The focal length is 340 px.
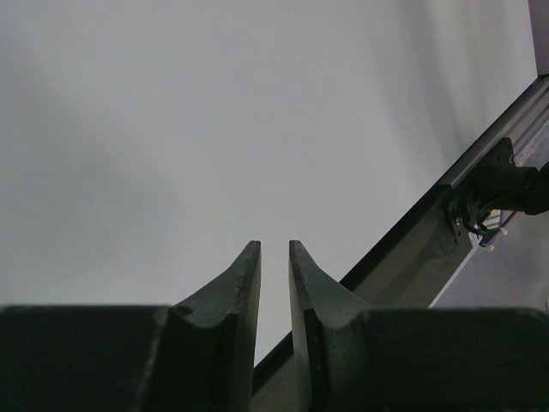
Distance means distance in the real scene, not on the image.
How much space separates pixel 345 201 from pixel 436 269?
0.659 feet

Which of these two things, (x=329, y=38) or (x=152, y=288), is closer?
(x=152, y=288)

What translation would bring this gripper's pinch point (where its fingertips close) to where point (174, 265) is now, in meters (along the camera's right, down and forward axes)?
(-0.077, 0.027, 0.109)

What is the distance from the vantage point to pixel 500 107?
534mm

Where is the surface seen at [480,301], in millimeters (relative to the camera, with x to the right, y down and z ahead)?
(329, 153, 549)

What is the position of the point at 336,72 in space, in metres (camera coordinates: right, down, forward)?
(0.057, -0.132, 0.331)

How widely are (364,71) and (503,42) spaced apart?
318 mm

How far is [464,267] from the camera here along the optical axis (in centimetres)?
51.0

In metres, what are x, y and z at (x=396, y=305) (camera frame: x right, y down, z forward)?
(0.148, 0.121, 0.420)

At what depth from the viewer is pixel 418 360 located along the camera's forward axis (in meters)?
0.032

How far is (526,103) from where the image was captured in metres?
0.579

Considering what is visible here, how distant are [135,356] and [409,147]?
427mm

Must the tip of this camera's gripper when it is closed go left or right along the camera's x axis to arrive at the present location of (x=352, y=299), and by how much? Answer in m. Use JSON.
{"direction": "right", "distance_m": 0.021}

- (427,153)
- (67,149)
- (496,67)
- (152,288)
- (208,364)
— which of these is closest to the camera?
(208,364)

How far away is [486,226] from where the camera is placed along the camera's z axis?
20.54 inches

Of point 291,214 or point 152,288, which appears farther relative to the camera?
point 291,214

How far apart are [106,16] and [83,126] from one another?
0.071 m

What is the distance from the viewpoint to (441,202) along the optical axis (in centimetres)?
45.8

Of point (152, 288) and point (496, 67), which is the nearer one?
point (152, 288)

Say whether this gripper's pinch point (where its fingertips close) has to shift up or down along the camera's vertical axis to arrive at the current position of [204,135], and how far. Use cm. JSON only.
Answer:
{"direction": "up", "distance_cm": 7.3}

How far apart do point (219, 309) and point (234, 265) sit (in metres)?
0.036

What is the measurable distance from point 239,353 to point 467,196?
19.84 inches

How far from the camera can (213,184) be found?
269 mm

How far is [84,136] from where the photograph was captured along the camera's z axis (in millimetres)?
215

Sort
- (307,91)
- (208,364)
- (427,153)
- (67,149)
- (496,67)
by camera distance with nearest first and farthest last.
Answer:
(208,364)
(67,149)
(307,91)
(427,153)
(496,67)

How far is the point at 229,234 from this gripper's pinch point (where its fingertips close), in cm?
13.9

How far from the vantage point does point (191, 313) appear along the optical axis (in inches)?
2.84
